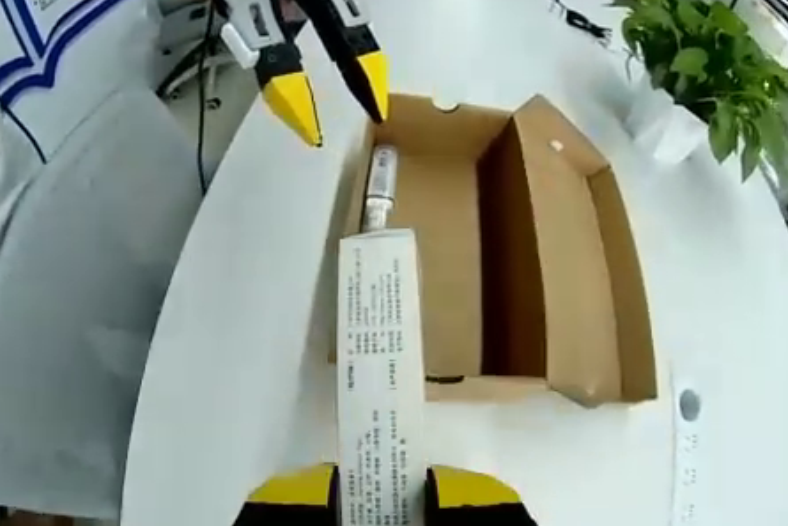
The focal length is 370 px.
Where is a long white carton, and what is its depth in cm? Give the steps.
Position in the image: (379, 402)
Edge pixels: (337, 403), (423, 401)
Apparent size = √((423 - 337)² + (403 - 401)²) = 86 px
True size ≈ 2.7 cm
Distance from the camera = focal length × true size / apparent size = 370 × 2.7 / 86 = 11.6 cm
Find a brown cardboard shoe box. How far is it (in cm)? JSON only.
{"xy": [533, 293], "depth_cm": 28.3}
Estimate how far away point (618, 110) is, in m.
0.541
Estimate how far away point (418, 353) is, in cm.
11.6
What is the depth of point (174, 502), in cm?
26.8
